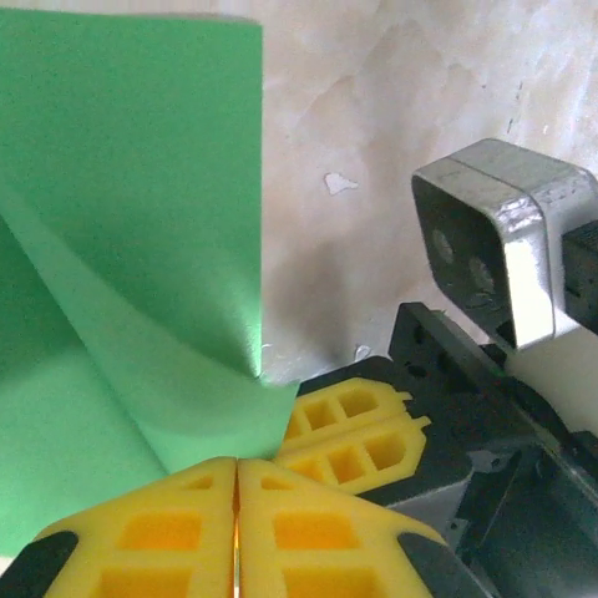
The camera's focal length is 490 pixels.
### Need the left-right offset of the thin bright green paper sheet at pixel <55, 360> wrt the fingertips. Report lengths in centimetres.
left 4.1

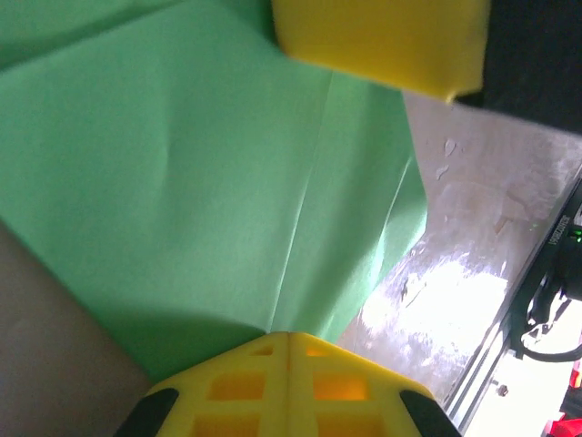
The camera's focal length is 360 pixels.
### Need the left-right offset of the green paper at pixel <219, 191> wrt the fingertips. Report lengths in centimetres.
left 1.4

